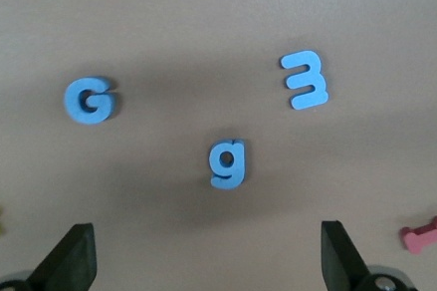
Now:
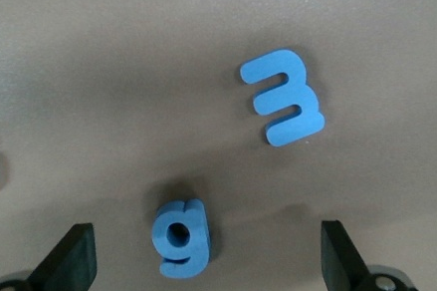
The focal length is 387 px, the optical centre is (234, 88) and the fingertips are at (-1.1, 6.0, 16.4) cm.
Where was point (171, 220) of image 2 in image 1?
[223, 149]
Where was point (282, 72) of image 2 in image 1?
[306, 64]
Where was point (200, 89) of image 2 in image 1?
[254, 68]
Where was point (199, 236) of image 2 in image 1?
[240, 162]
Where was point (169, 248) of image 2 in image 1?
[219, 167]
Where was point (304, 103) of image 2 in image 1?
[317, 84]
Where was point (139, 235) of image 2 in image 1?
[198, 159]
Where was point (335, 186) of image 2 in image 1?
[330, 141]
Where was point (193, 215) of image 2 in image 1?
[238, 147]
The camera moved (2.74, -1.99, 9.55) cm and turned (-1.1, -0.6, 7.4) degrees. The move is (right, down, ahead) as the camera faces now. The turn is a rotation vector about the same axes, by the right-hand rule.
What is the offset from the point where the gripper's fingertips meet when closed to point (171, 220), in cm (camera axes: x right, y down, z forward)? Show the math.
Match in image 1: (223, 149)
Lens distortion: small
Without the rotation = (223, 149) rotated by (1.1, 0.6, -7.4) degrees = (235, 142)
Parallax in y = 142 − 220 = -78 px
Pixels from centre = 142 − 88 = 54 px
Depth = (focal length × move down − pixels from centre × move ahead) / parallax = (387 × (-1.99) − 54 × 9.55) / (-78) = (-770.13 − 515.7) / (-78) = -1285.83 / (-78) = 16.5 cm
Right of the camera = (x − centre x) × depth / focal length = (171 − 234) × 16.5 / 387 = -2.7 cm
Down from the camera = (y − centre y) × depth / focal length = (220 − 88) × 16.5 / 387 = 5.6 cm
From the fingertips = (right, down, depth) − fingertips = (-2.7, 5.6, 16.5) − (-1.1, 6.0, 16.4) = (-1.6, -0.4, 0.1) cm
Between the fingers? yes
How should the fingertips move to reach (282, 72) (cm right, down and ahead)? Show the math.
Match in image 1: (306, 64)
Lens distortion: small
Without the rotation = (306, 64) rotated by (1.1, 0.6, -7.4) degrees = (306, 47)
Parallax in y = 47 − 72 = -25 px
Pixels from centre = 47 − 88 = -41 px
Depth = (focal length × move down − pixels from centre × move ahead) / parallax = (387 × (-1.99) − (-41) × 9.55) / (-25) = (-770.13 − (-391.55)) / (-25) = -378.58 / (-25) = 15.1 cm
Right of the camera = (x − centre x) × depth / focal length = (282 − 234) × 15.1 / 387 = 1.9 cm
Down from the camera = (y − centre y) × depth / focal length = (72 − 88) × 15.1 / 387 = -0.6 cm
From the fingertips = (right, down, depth) − fingertips = (1.9, -0.6, 15.1) − (-1.1, 6.0, 16.4) = (3.0, -6.6, -1.3) cm
Between the fingers? no
